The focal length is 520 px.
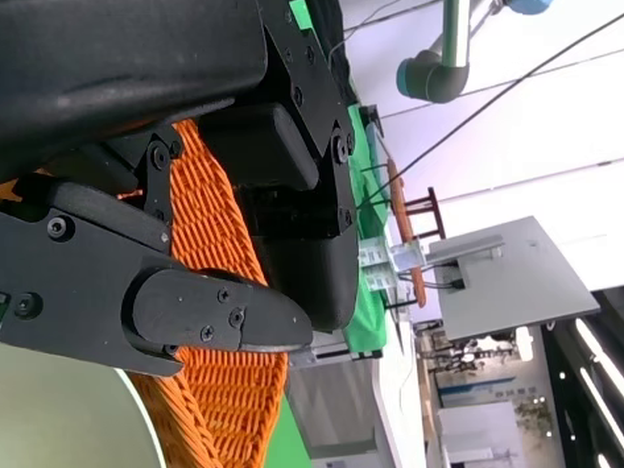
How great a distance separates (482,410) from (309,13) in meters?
4.27

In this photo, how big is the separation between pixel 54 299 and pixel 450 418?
492.0cm

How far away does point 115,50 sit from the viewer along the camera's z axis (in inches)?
2.48

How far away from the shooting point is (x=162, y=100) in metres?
0.07

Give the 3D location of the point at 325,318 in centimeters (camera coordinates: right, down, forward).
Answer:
(0.3, 2.4, 14.5)

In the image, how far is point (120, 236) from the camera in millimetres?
89

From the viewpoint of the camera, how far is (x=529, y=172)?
1.98m

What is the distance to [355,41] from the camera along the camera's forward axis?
1.76 metres

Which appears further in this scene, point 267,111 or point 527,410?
point 527,410

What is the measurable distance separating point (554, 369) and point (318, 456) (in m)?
3.95

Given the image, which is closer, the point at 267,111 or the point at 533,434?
the point at 267,111

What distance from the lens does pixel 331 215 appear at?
0.435 feet

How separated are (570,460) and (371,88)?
13.892 ft

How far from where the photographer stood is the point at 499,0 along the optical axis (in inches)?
59.13

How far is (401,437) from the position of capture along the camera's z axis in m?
1.23

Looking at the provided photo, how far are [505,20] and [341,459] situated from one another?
144.7 cm

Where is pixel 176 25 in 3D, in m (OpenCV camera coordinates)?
(-0.019, -0.029, 0.071)

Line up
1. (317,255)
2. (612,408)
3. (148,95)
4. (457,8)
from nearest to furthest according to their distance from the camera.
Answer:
1. (148,95)
2. (317,255)
3. (457,8)
4. (612,408)

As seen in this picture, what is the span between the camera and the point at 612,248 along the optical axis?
6.955 feet

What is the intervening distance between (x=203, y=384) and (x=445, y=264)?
1197 millimetres

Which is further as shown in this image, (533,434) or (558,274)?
(533,434)

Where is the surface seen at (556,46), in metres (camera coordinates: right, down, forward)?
(0.814, -0.626, 1.759)

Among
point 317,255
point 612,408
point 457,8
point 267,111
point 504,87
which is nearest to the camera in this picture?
point 267,111
